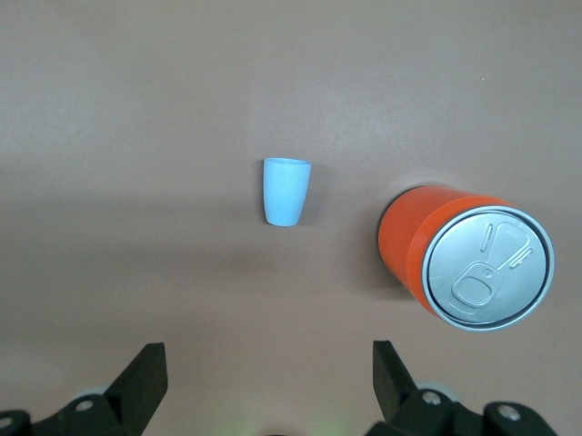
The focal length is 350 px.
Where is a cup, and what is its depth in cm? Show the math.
Position in the image: (285, 176)
Opposite edges: (264, 191), (306, 191)
Apparent span = 306 − 264 = 42 px
Actual span ≈ 7.1 cm
Distance = focal length × actual span ÷ apparent span = 350 × 7.1 ÷ 42 = 59.2 cm
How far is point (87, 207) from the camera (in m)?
0.634
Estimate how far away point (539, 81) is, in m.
0.583
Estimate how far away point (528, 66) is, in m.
0.580
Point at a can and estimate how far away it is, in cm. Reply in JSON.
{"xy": [471, 256], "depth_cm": 43.0}
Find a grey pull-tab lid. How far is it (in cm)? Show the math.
Position in the image: (487, 272)
Opposite edges: (424, 268), (553, 268)
Apparent span = 553 − 424 = 129 px
Actual span ≈ 16.2 cm
Distance = focal length × actual span ÷ apparent span = 350 × 16.2 ÷ 129 = 44.0 cm
